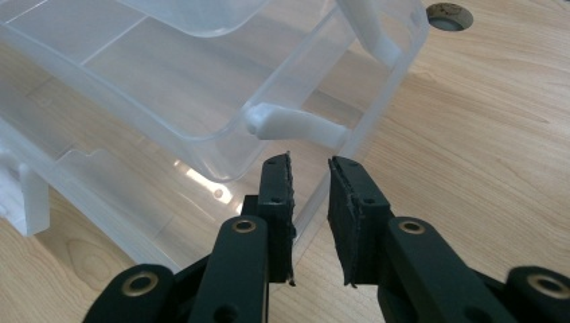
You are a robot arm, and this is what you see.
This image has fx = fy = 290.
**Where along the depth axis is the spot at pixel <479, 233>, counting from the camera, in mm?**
Approximately 196 mm.

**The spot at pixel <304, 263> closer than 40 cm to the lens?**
Yes.

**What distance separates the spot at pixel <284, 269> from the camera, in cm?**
Approximately 8.1 cm.

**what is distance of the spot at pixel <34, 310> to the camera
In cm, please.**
Approximately 18.6 cm.

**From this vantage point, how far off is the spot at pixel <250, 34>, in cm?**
Approximately 30.8 cm.

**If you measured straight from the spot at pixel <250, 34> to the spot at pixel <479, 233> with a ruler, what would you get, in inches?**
Approximately 10.7 in.

